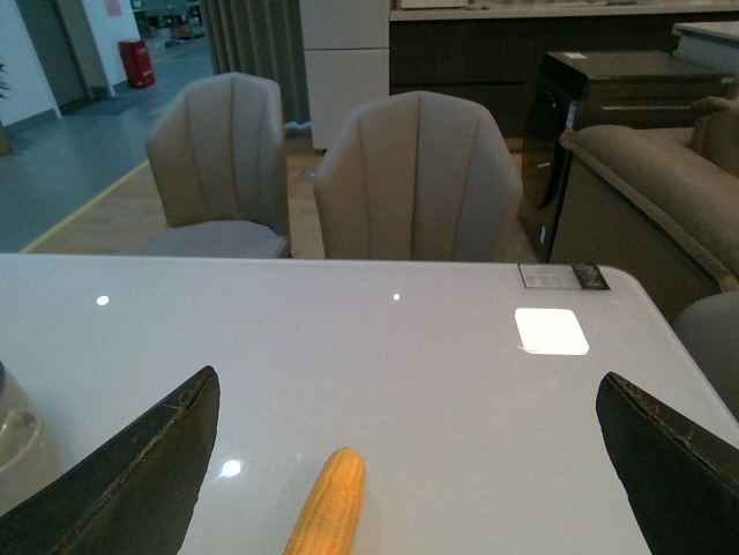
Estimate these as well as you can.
[request] What's the camera depth reading for point <433, 127>?
[reply] 100.6 cm
[request] dist point <425, 356> to point <509, 424>?
[reply] 14.4 cm
[request] Give me the depth of point <380, 154>.
[reply] 101.3 cm
[request] I'd like the distance from the camera to point <425, 356>.
[reply] 62.1 cm
[request] I'd like the distance from the camera to point <295, 490>.
[reply] 44.1 cm
[request] Please give distance of point <433, 127> from point <295, 490>.
[reply] 80.9 cm
